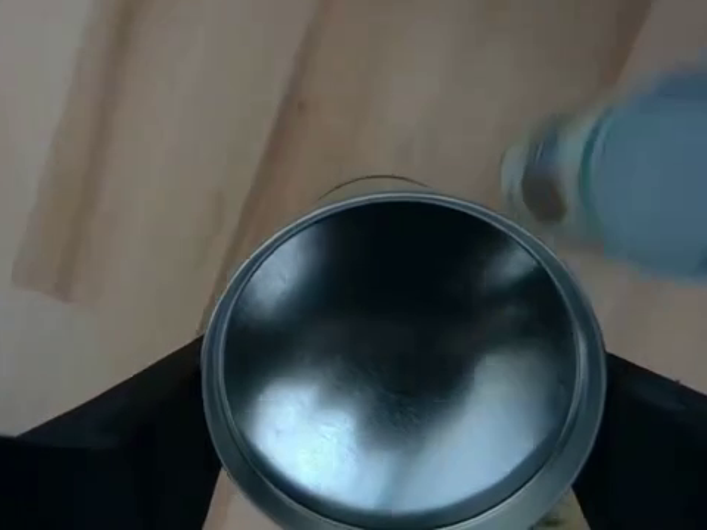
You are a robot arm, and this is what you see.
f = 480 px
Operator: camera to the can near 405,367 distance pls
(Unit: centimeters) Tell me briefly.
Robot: Close to 8.4 cm.
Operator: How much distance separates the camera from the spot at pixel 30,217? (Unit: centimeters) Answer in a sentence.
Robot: It's 22.2 cm away.
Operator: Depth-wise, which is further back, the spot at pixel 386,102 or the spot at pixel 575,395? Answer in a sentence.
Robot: I think the spot at pixel 386,102.
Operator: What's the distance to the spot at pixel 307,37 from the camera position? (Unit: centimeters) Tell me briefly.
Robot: About 21.4 cm from the camera.
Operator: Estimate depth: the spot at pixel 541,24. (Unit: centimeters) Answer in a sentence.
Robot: The depth is 21.6 cm.
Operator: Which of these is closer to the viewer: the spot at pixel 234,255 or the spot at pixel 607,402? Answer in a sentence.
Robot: I'd say the spot at pixel 607,402.
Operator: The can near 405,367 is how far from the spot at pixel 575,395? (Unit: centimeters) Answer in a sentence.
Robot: It comes to 3.0 cm.
